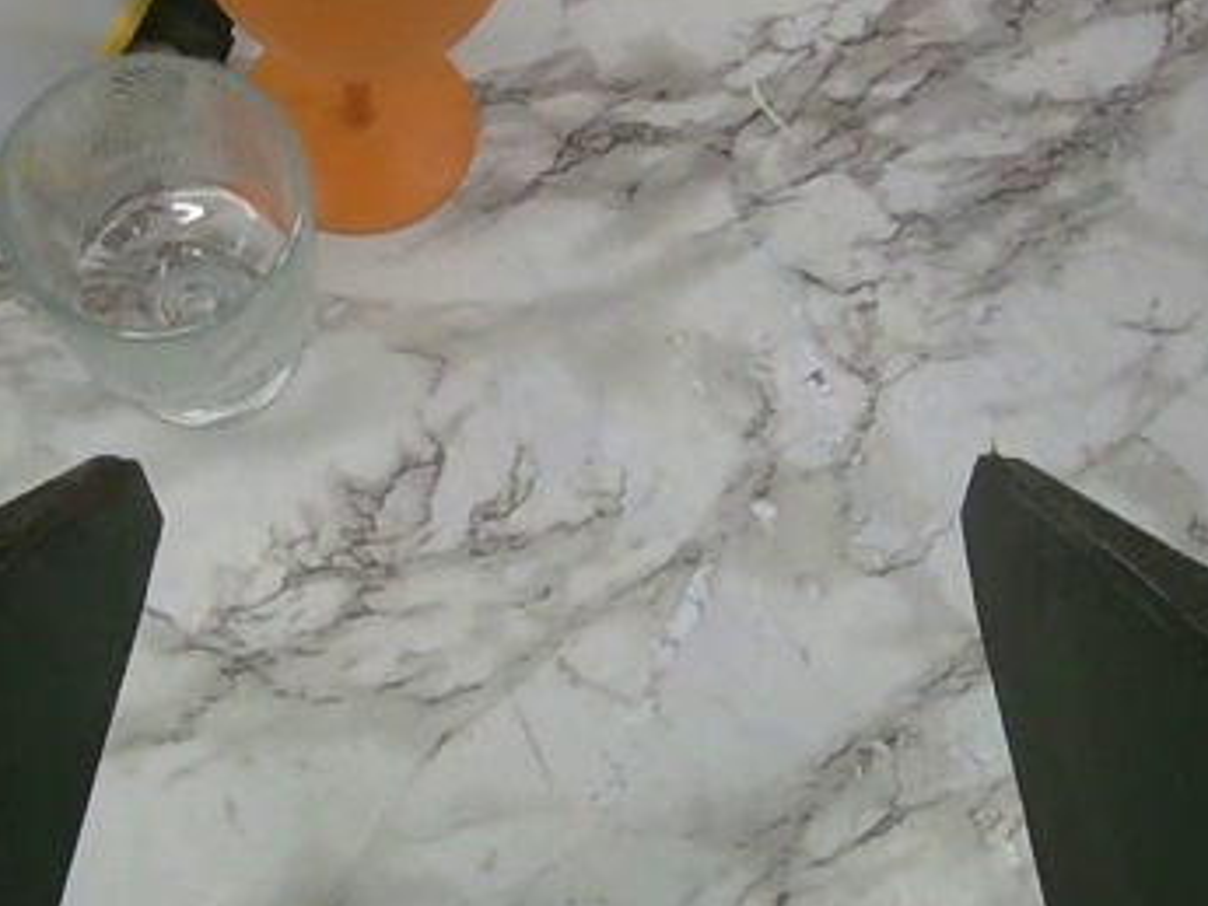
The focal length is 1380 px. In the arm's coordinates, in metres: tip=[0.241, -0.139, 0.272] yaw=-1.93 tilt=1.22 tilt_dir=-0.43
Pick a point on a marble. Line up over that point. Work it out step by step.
Marble: at (964, 96)
Where the gripper would land: (428, 680)
Error right in the picture ~ 0.177 m
Error up in the picture ~ 0.199 m
Picture right, in the arm's axes = (cos(yaw), sin(yaw)) = (cos(-1.93), sin(-1.93)) = (-0.352, -0.936)
Picture up, in the arm's axes = (-sin(yaw), cos(yaw)) = (0.936, -0.352)
Move = error right * picture right + error up * picture up = 0.177 * (-0.352, -0.936) + 0.199 * (0.936, -0.352) = (0.124, -0.236) m
New position = tip + move = (0.241, -0.139) + (0.124, -0.236) = (0.365, -0.375) m
Length of the move = sqrt(0.124**2 + (-0.236)**2) = 0.267 m
Lined up already (within 0.02 m)? 0.267 >= 0.02, so no
